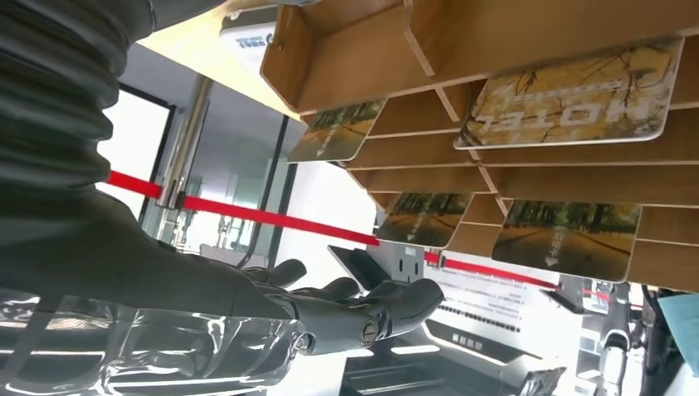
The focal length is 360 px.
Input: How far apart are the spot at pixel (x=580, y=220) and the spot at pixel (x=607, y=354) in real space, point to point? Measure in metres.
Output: 2.022m
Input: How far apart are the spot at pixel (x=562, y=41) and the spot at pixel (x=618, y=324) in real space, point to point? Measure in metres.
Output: 2.091m
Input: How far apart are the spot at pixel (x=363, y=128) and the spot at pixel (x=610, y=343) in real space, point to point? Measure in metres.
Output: 2.088m
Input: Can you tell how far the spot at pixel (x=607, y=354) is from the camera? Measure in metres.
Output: 1.680m
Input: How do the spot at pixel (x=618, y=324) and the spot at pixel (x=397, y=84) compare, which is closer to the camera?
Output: The spot at pixel (x=397, y=84)
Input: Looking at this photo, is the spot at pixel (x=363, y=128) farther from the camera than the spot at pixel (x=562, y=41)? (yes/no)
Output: Yes
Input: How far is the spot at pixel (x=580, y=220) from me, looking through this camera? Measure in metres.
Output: 0.162m
